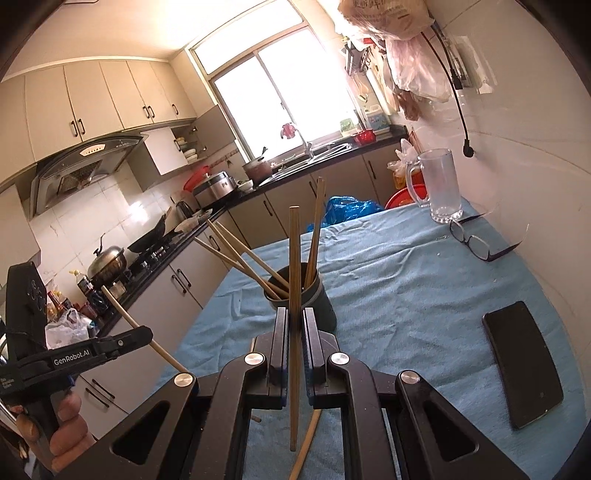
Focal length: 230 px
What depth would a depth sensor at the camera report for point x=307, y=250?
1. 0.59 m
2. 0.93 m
1. 0.59 m
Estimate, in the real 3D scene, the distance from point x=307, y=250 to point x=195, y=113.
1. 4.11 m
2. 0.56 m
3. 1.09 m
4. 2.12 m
4. 2.12 m
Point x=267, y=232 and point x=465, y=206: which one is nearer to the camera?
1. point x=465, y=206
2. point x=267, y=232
1. point x=465, y=206
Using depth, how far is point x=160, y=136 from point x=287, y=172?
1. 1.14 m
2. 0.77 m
1. 1.14 m
